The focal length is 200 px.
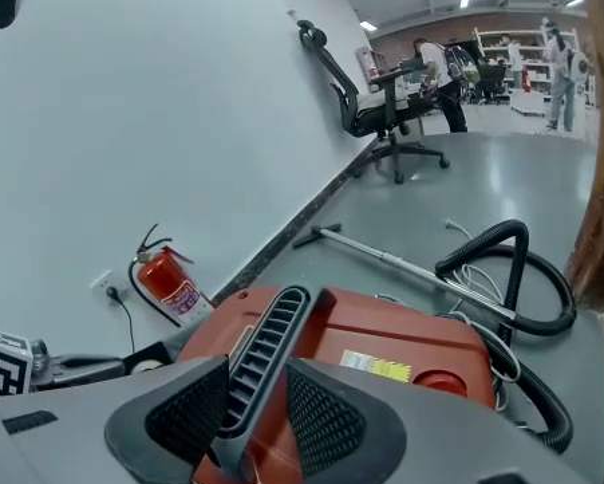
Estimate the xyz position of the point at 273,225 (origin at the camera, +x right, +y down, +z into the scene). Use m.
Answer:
(-0.138, -0.081, 1.004)

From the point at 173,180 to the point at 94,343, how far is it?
63.1cm

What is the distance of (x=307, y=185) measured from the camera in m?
1.193

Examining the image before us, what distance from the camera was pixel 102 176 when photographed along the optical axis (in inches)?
16.17

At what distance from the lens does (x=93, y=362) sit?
0.162 meters

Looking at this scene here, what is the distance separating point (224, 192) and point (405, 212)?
0.854m

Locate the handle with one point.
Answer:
(267,349)

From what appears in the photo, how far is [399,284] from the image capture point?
2.175ft

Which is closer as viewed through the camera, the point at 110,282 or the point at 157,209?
the point at 110,282

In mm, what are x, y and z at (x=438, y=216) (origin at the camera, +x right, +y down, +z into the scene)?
(634, -121, 885)

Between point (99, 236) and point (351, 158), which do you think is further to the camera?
point (351, 158)

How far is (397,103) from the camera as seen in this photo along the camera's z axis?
1026 millimetres

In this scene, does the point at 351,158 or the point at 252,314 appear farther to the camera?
the point at 351,158

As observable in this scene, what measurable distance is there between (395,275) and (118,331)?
97.5cm

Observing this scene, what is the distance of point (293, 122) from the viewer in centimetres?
106.6

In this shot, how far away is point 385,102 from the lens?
1052 mm

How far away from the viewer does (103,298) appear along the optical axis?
423mm

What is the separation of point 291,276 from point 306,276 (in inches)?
2.70
